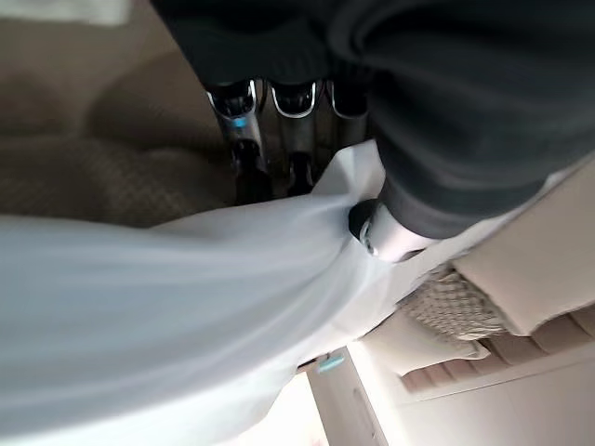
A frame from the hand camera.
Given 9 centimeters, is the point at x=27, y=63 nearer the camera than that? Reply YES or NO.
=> NO
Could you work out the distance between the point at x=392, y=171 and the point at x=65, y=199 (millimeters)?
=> 130 millimeters
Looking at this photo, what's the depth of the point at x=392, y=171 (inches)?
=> 2.8 inches
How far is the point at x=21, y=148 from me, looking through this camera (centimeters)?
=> 12.3 centimeters
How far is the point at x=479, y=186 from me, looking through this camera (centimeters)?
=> 6.2 centimeters
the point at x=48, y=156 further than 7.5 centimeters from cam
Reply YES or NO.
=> YES
